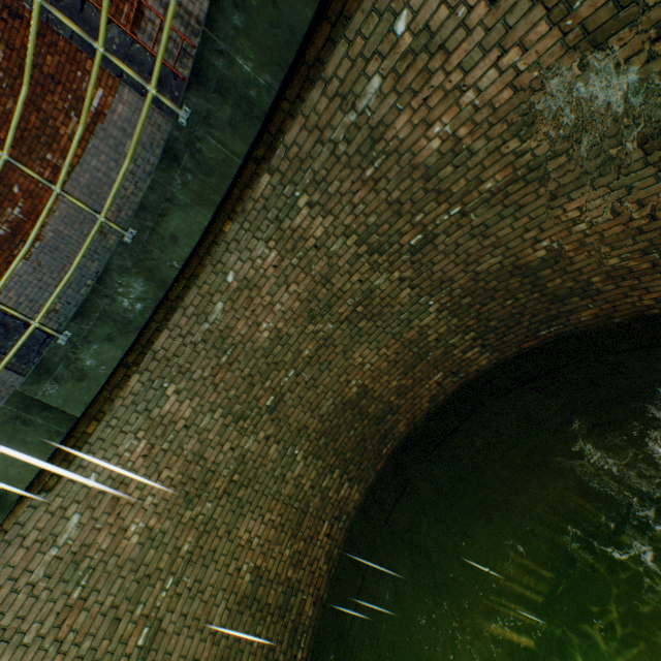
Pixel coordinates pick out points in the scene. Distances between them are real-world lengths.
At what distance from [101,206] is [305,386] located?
553 cm

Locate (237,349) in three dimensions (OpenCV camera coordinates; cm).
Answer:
(-133, 27, 471)

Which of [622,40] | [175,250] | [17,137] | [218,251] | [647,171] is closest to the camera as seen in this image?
[622,40]

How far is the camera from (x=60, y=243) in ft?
21.5

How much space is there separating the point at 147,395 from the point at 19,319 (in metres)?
4.05

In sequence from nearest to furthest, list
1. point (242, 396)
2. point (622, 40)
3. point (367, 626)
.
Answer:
point (622, 40), point (242, 396), point (367, 626)

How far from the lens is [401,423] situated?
18.3 feet

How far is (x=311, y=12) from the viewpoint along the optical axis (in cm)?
230

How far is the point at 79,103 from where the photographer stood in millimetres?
5941

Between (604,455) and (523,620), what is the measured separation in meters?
4.17

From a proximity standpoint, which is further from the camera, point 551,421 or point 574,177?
point 551,421

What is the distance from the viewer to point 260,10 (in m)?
2.39

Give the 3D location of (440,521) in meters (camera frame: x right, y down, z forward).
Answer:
(2.07, 3.58, 6.21)

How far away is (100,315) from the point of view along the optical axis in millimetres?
3904

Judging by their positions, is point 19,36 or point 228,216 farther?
point 19,36

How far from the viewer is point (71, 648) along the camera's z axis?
3549mm

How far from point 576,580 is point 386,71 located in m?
9.89

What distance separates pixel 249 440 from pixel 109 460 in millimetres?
1768

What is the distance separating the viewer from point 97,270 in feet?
22.3

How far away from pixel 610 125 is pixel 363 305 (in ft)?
9.56

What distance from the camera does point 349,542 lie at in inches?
219

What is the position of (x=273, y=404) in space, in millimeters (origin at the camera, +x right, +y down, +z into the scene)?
(-869, 1120, 5012)

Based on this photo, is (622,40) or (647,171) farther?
(647,171)
